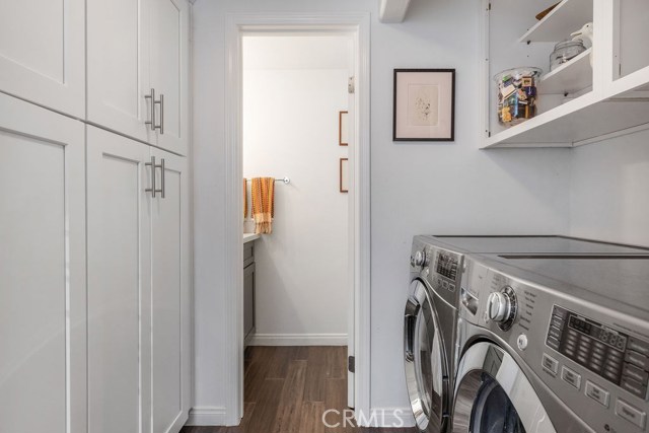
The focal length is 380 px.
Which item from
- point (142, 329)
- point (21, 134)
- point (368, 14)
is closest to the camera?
point (21, 134)

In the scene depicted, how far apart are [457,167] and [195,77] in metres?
1.33

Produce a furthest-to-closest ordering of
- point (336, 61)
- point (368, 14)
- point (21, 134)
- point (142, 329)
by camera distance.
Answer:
point (336, 61)
point (368, 14)
point (142, 329)
point (21, 134)

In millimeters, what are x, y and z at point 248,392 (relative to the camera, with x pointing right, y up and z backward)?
(-437, -1020, -2215)

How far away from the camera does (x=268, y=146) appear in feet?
9.78

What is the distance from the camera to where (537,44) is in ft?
5.86

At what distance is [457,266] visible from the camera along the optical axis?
3.44 feet

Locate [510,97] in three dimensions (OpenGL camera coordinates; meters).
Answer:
(0.76, 0.48, -1.56)

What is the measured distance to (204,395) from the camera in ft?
6.13

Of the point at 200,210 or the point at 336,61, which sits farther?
the point at 336,61

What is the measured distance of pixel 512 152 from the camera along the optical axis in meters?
1.83

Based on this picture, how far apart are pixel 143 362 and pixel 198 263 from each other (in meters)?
0.60

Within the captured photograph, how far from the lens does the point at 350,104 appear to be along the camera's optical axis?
2012mm

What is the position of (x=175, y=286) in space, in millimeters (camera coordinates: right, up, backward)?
(-635, -299, -1637)

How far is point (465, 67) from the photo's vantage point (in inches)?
72.1

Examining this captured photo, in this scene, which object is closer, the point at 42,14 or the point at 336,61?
the point at 42,14

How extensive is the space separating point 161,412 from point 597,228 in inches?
75.8

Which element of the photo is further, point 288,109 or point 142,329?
point 288,109

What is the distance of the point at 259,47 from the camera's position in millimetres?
2557

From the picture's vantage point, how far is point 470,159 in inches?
72.5

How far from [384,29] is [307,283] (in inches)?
74.4

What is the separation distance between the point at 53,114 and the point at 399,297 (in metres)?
1.52

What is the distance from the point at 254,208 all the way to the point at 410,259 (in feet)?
4.92
